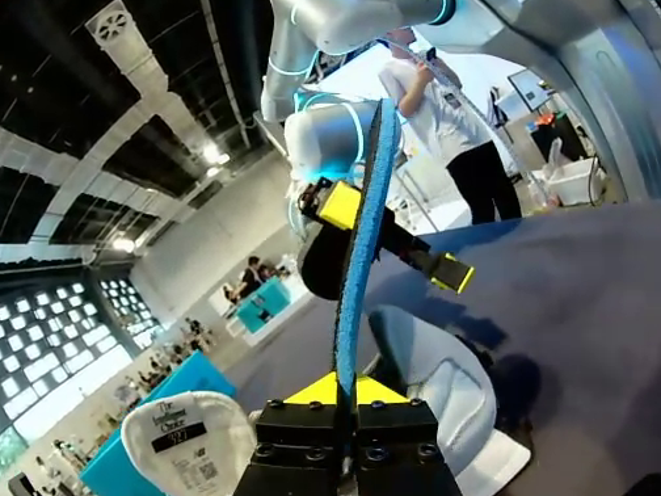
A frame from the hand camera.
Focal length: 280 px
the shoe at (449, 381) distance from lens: 0.11 m
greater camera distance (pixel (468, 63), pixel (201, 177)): pixel (201, 177)
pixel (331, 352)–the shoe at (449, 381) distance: 0.35 m
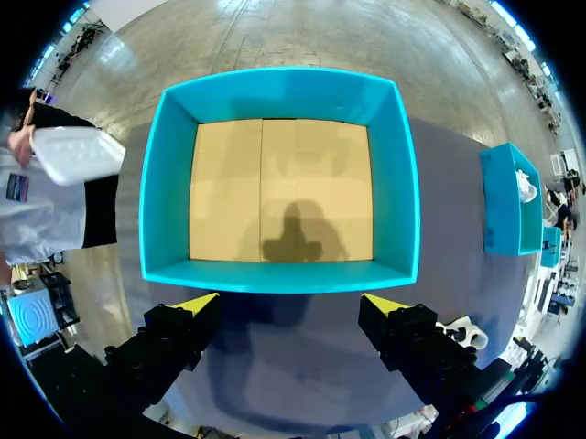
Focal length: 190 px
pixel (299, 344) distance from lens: 0.35 m
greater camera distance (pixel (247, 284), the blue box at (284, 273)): the blue box at (284, 273)
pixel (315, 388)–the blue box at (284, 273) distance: 0.35 m
